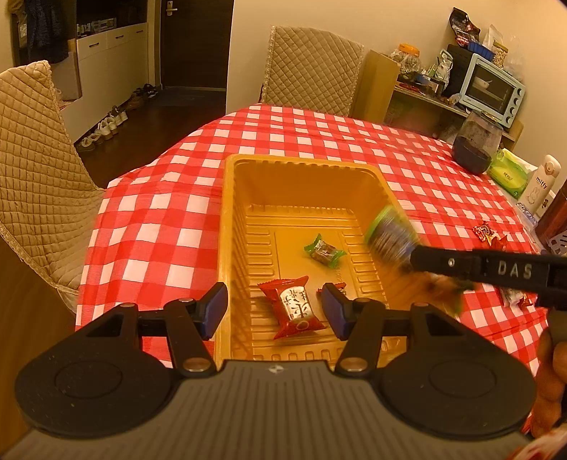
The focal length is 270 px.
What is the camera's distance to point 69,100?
4.555 ft

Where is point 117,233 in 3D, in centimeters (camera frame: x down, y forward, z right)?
(0.7, 31.3, -22.4)

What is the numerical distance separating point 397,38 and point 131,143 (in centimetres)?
199.7

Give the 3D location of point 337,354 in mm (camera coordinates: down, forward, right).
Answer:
(124, 242, 54)

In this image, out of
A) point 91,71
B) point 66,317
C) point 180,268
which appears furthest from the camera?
point 91,71

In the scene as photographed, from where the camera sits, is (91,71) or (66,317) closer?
(66,317)

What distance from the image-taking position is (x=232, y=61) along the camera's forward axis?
4.014ft

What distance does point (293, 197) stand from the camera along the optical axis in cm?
37.1

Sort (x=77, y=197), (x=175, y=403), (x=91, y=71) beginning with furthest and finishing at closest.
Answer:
(x=91, y=71)
(x=77, y=197)
(x=175, y=403)

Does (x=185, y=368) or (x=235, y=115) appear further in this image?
(x=235, y=115)

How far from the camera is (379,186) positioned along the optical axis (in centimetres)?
34.9

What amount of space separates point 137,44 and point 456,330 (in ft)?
10.293

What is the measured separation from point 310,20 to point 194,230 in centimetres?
131.9

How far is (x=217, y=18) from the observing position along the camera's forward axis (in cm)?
212.6

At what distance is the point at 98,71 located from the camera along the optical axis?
1.552m

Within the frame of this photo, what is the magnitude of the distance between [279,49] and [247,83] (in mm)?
377

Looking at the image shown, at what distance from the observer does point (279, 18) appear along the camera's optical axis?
3.449 feet

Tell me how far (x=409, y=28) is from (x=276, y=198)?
1418mm

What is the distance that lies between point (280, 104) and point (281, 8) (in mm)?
554

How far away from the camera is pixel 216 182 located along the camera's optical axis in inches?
15.32

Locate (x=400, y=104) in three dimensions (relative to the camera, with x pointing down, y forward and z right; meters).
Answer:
(-0.728, 1.339, 0.694)

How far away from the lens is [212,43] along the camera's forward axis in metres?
2.337

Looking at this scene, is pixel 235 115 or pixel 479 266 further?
pixel 235 115
